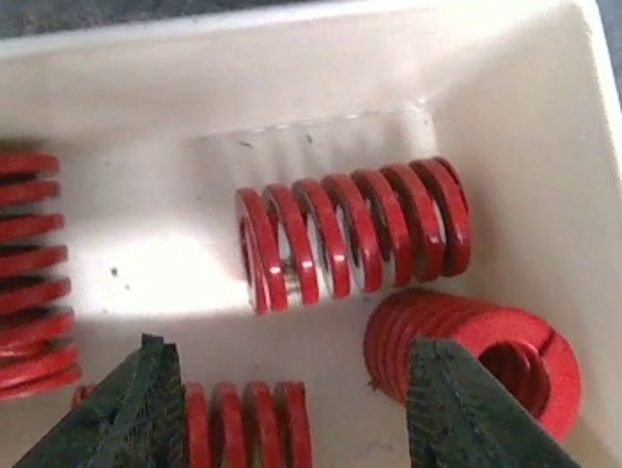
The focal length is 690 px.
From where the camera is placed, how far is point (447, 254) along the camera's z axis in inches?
6.41

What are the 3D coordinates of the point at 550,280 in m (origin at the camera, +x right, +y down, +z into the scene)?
(0.051, 0.010, 0.149)

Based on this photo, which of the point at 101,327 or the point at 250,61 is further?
the point at 101,327

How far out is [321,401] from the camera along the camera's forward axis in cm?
18.3

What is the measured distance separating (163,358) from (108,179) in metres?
0.10

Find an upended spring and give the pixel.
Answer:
[477, 355]

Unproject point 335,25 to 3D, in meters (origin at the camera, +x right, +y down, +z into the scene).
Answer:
(0.004, -0.037, 0.120)

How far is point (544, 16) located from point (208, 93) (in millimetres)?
70

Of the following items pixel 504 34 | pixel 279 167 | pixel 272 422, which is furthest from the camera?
pixel 279 167

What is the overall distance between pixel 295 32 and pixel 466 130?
2.60 inches

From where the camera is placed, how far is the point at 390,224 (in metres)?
0.15

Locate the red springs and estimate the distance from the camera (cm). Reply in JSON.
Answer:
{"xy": [353, 236], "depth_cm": 15.8}

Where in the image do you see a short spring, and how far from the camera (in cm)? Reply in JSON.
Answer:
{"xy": [241, 449], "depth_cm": 15.5}

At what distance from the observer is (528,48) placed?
0.454 ft

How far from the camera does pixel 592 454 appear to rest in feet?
0.47

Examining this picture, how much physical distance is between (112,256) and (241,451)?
58mm

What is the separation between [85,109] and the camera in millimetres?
143

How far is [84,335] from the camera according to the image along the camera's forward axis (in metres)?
0.17

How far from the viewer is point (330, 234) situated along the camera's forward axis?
0.15 m

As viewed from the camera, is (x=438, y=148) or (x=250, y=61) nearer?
(x=250, y=61)

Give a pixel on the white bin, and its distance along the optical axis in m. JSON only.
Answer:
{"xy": [557, 89], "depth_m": 0.134}
